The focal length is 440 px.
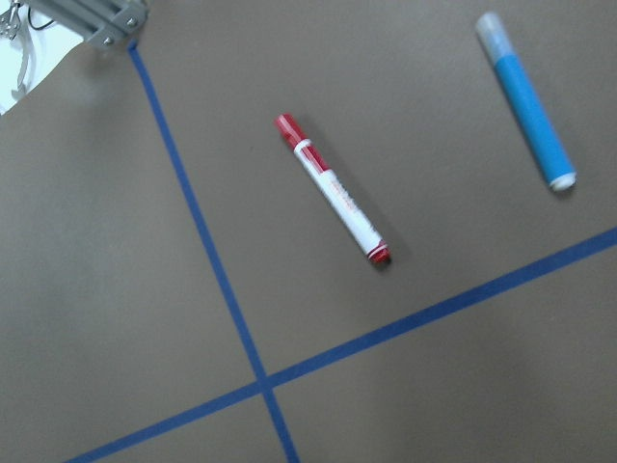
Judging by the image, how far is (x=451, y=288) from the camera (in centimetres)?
30.8

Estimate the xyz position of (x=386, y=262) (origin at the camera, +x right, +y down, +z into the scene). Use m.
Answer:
(0.057, 0.024, 0.328)

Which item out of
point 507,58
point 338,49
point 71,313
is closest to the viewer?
point 507,58

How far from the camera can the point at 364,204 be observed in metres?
0.34

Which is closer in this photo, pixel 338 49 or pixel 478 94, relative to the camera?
pixel 478 94

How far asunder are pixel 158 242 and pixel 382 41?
0.26 meters

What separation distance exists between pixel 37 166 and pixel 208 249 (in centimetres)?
25.2

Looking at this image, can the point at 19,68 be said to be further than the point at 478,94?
Yes

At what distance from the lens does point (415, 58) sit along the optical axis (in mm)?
337

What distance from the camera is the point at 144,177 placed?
429mm

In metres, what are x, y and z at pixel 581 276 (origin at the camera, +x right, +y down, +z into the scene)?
(0.171, 0.029, 0.278)

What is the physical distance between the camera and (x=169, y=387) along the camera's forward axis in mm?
391

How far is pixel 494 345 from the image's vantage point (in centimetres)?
29.4

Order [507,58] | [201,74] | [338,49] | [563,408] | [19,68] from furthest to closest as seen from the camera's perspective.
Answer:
[19,68]
[201,74]
[338,49]
[507,58]
[563,408]

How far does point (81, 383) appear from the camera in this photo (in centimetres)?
43.2

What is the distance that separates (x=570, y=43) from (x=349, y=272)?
0.710ft

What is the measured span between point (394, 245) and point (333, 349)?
0.300 ft

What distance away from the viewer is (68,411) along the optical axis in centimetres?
43.5

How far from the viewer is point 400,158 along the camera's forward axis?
33.2 cm

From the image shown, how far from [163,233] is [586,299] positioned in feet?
1.11

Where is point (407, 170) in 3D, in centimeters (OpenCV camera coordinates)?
(7.3, -4.4, 32.9)

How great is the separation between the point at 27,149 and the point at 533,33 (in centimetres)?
51.4

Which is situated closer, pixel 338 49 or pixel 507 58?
pixel 507 58
